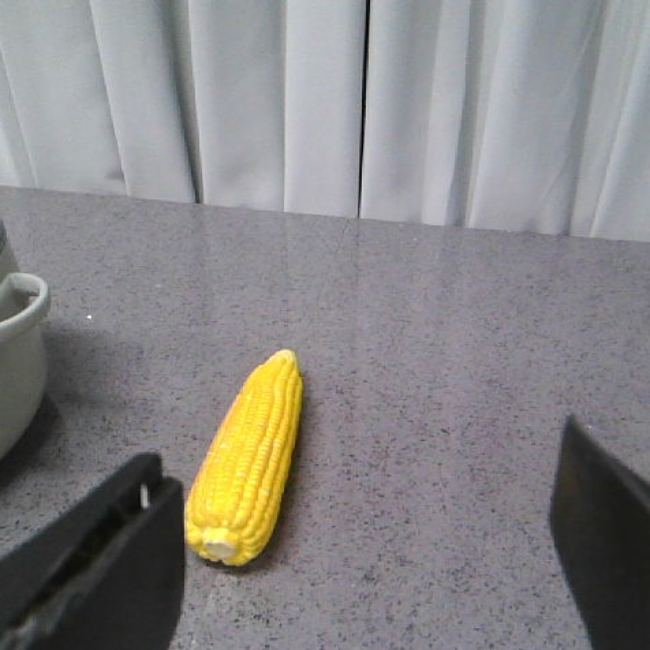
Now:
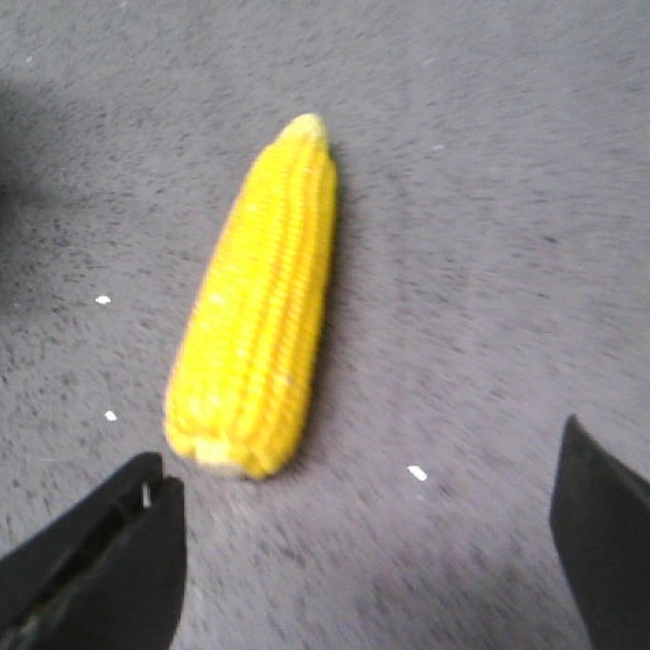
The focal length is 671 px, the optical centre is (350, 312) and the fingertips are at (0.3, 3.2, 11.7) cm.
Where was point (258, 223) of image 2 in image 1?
[253, 404]
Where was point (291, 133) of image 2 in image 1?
[275, 358]
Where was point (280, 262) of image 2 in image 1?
[266, 426]
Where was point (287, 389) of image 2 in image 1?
[267, 498]
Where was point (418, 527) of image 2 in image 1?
[349, 601]
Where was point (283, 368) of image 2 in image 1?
[265, 485]
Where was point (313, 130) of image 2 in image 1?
[289, 358]
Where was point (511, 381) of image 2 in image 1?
[415, 514]
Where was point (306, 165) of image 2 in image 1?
[285, 375]
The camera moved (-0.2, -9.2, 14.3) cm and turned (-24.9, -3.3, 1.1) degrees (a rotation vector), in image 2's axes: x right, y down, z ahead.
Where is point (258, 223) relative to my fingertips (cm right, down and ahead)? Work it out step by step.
Same point in image 1: (253, 404)
Lens distortion: small
Corrected for the turn = (253, 404) rotated by (24.9, 3.3, -1.1) degrees = (289, 108)
Shift in y = 108 - 223 = -115 px
Pixels from centre = 108 - 312 = -204 px
Depth = (focal length · move down - pixels from centre · move ahead) / shift = (671 · (-9.2) - (-204) · 14.3) / (-115) = (-6173.2 - (-2917.2)) / (-115) = -3256 / (-115) = 28.3 cm
Right of the camera = (x - centre x) · depth / focal length = (258 - 350) · 28.3 / 671 = -3.9 cm
Down from the camera = (y - centre y) · depth / focal length = (223 - 312) · 28.3 / 671 = -3.8 cm
From the fingertips = (right, down, depth) - fingertips = (-3.9, -3.8, 28.3) - (0.3, 3.2, 11.7) = (-4.2, -7.0, 16.6) cm
Between the fingers? no
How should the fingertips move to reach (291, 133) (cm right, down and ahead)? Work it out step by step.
Same point in image 1: (275, 358)
Lens distortion: small
Corrected for the turn = (275, 358) rotated by (24.9, 3.3, -1.1) degrees = (309, 56)
Shift in y = 56 - 133 = -77 px
Pixels from centre = 56 - 312 = -256 px
Depth = (focal length · move down - pixels from centre · move ahead) / shift = (671 · (-9.2) - (-256) · 14.3) / (-77) = (-6173.2 - (-3660.8)) / (-77) = -2512.4 / (-77) = 32.6 cm
Right of the camera = (x - centre x) · depth / focal length = (291 - 350) · 32.6 / 671 = -2.9 cm
Down from the camera = (y - centre y) · depth / focal length = (133 - 312) · 32.6 / 671 = -8.7 cm
From the fingertips = (right, down, depth) - fingertips = (-2.9, -8.7, 32.6) - (0.3, 3.2, 11.7) = (-3.2, -11.9, 20.9) cm
Between the fingers? no
